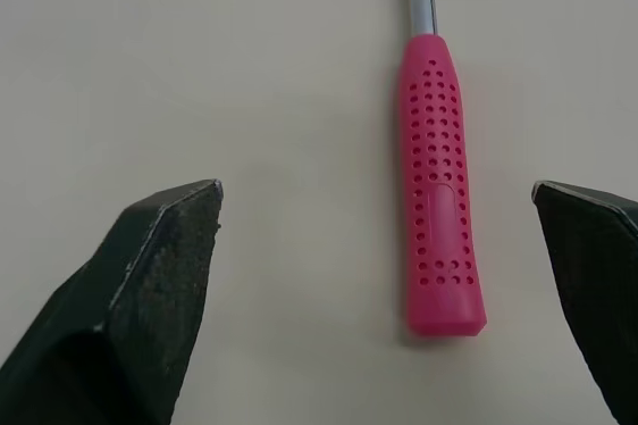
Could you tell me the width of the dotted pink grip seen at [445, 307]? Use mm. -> It's about 20 mm across.
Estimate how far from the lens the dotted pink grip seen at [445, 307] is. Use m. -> I'd estimate 0.124 m.
